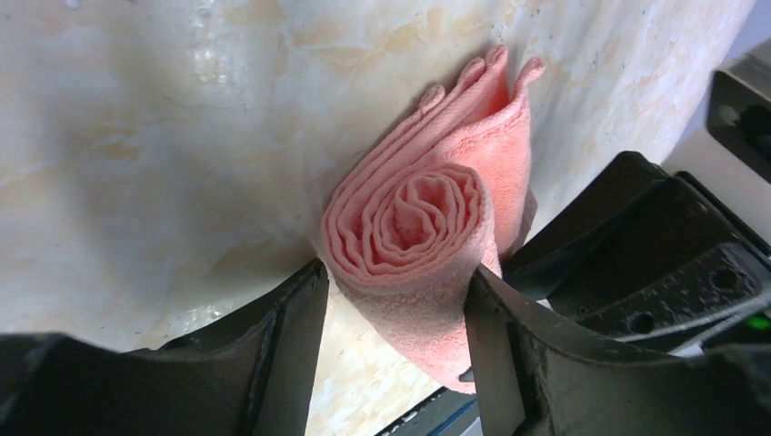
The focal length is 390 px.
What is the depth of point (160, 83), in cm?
8.7
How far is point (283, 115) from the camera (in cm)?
11.1
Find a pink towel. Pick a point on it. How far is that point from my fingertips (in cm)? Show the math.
Where the fingertips would meet: at (392, 269), depth ≈ 14.9 cm
Pink towel: at (424, 213), depth ≈ 13.1 cm
Ahead = object depth - fingertip depth = 13.1 - 14.9 = -1.8 cm
Right of the fingertips ≈ 1.1 cm
Down from the fingertips ≈ -2.1 cm
Total distance = sqrt(ahead^2 + right^2 + down^2) = sqrt((-1.8)^2 + 1.1^2 + (-2.1)^2) = 3.0 cm
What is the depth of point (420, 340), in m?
0.141
